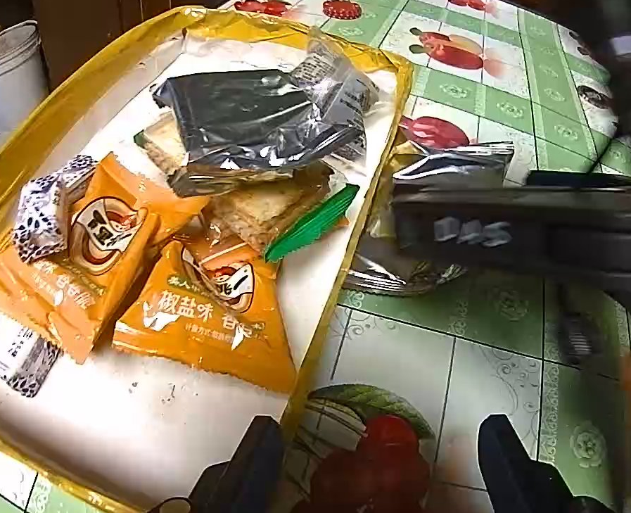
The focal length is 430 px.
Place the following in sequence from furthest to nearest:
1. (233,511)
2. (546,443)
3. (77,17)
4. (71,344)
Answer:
(77,17) → (546,443) → (71,344) → (233,511)

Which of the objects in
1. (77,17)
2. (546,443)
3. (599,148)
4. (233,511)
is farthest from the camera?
(77,17)

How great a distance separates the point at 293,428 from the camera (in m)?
0.146

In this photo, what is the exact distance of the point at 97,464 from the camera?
14.3 cm

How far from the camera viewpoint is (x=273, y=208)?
175 mm

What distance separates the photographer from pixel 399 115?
0.222 metres

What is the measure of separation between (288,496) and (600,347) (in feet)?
0.568

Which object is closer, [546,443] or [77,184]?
[546,443]

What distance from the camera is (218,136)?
0.155 m

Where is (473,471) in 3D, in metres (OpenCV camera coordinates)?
(0.062, 0.086, 0.151)

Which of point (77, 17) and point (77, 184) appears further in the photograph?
point (77, 17)

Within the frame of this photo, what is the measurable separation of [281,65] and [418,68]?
0.395 feet

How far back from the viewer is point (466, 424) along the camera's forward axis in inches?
6.43

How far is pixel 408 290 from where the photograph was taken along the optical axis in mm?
197

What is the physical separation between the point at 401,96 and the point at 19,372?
0.242m

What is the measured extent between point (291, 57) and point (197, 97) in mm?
148

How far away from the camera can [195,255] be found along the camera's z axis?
19.0 centimetres

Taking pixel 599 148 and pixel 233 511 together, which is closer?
pixel 233 511

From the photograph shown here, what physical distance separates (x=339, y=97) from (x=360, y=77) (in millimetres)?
28

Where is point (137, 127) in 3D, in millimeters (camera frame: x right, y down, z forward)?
(-118, -86, 260)

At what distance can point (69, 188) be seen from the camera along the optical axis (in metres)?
0.177

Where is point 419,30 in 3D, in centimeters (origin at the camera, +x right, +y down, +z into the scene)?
(9.8, -23.8, 39.8)

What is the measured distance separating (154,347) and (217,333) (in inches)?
0.90
